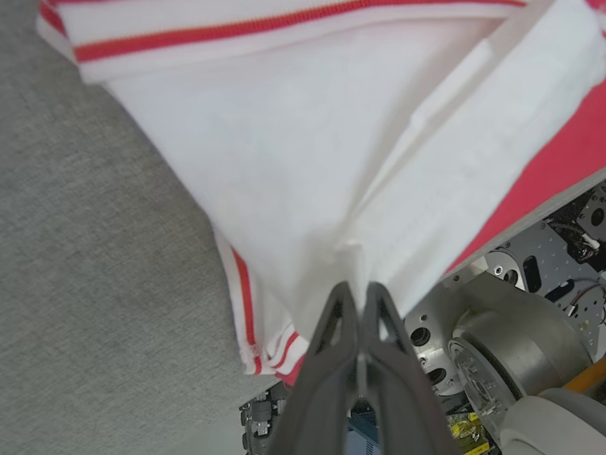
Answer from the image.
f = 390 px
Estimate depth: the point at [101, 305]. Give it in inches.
6.2 inches
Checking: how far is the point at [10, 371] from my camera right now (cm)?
15.7 centimeters
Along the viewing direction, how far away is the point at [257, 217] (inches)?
5.6 inches
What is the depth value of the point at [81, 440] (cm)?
18.2 centimeters
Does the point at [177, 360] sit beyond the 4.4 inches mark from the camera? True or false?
true
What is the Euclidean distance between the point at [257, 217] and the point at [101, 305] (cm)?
6.9 centimeters
